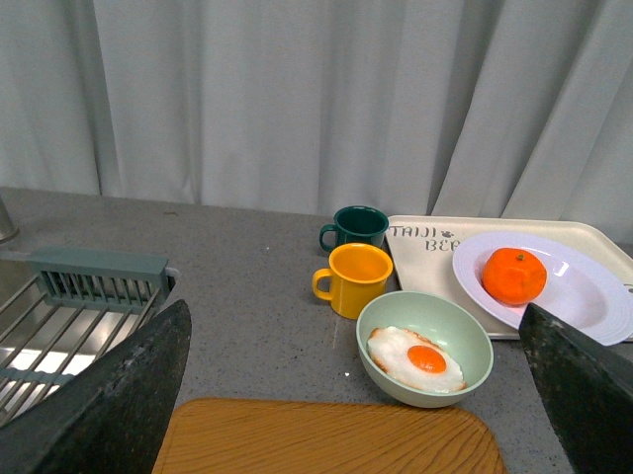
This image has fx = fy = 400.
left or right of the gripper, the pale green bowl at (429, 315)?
right
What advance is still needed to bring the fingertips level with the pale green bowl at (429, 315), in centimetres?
26.6 centimetres
